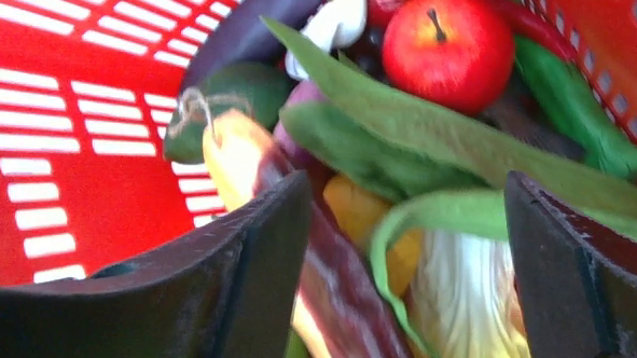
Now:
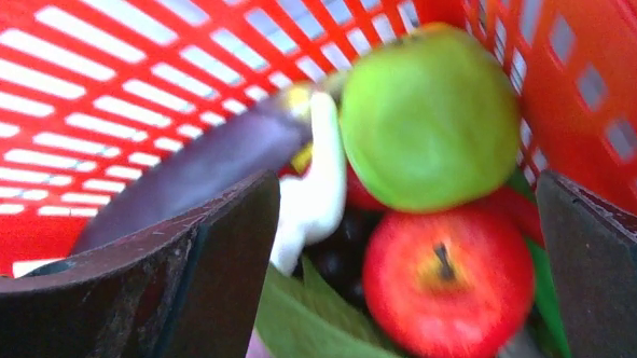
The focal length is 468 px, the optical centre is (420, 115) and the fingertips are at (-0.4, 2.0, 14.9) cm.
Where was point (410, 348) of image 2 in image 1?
[416, 90]
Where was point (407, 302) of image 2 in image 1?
[412, 56]
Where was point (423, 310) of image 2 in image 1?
[423, 59]
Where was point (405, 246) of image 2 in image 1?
[408, 19]
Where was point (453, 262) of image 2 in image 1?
[442, 23]
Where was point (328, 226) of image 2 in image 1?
[356, 32]
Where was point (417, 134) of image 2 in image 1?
out of view
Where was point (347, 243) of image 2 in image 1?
[372, 45]
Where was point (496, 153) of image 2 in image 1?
out of view
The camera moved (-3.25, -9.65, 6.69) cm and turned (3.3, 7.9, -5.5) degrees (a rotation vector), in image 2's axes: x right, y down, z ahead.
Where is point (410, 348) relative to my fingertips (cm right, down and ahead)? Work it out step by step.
Same point in image 1: (416, 90)
Lens distortion: small
Without the rotation = (416, 90) rotated by (-3.3, -7.9, 5.5) degrees = (352, 113)
Shift in y = 113 - 348 = -235 px
Pixels from centre = 113 - 115 = -2 px
Depth = (focal length × move down - pixels from centre × move ahead) / shift = (468 × (-9.65) - (-2) × 6.69) / (-235) = (-4516.2 - (-13.38)) / (-235) = -4502.82 / (-235) = 19.2 cm
Right of the camera = (x - centre x) × depth / focal length = (410 - 420) × 19.2 / 468 = -0.4 cm
Down from the camera = (y - centre y) × depth / focal length = (348 - 115) × 19.2 / 468 = 9.6 cm
From the fingertips = (right, down, depth) - fingertips = (-0.4, 9.6, 19.2) - (-0.4, 2.0, 14.9) = (0.0, 7.6, 4.3) cm
Between the fingers? no
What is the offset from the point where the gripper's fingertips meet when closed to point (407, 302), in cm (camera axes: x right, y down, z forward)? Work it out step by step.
Same point in image 1: (412, 56)
Lens distortion: small
Without the rotation = (412, 56) rotated by (-3.3, -7.9, 5.5) degrees = (352, 79)
Shift in y = 79 - 302 = -223 px
Pixels from centre = 79 - 115 = -36 px
Depth = (focal length × move down - pixels from centre × move ahead) / shift = (468 × (-9.65) - (-36) × 6.69) / (-223) = (-4516.2 - (-240.84)) / (-223) = -4275.36 / (-223) = 19.2 cm
Right of the camera = (x - centre x) × depth / focal length = (407 - 420) × 19.2 / 468 = -0.5 cm
Down from the camera = (y - centre y) × depth / focal length = (302 - 115) × 19.2 / 468 = 7.7 cm
From the fingertips = (right, down, depth) - fingertips = (-0.5, 7.7, 19.2) - (-0.4, 2.0, 14.9) = (-0.1, 5.7, 4.3) cm
Between the fingers? no
